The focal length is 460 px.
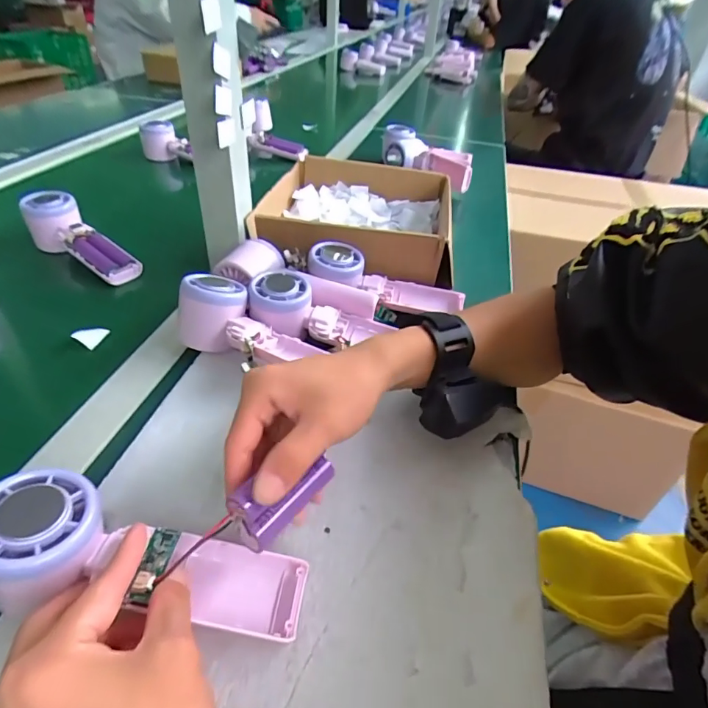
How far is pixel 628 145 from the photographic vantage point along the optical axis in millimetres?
1293

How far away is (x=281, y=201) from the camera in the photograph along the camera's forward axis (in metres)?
0.597

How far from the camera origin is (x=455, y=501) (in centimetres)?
30.9

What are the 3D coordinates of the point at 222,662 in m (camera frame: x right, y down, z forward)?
(-0.066, 0.156, 0.231)

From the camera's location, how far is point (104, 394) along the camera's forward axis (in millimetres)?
379

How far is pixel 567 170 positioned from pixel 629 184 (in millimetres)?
175

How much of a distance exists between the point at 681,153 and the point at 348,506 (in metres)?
1.831

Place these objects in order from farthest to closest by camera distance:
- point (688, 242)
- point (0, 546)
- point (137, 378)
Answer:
point (137, 378), point (688, 242), point (0, 546)

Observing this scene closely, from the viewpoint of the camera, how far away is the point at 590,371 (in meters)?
0.353

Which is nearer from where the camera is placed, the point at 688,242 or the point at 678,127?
the point at 688,242

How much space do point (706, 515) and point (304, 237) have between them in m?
0.402

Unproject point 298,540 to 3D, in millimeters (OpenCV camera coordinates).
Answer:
(-34, 114, 280)

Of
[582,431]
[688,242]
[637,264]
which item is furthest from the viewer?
[582,431]

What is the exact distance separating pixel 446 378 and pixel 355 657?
181 millimetres

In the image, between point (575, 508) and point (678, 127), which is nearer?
point (575, 508)

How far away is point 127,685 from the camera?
167 millimetres

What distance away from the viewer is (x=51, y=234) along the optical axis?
0.512 meters

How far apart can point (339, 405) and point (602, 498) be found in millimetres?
1117

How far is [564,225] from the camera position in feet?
3.181

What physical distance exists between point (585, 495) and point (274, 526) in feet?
3.648

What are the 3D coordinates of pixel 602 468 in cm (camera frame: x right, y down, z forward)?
(59.7, 27.6, 110.1)

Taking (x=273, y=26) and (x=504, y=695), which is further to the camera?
(x=273, y=26)

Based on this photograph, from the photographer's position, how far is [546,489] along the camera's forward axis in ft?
3.799
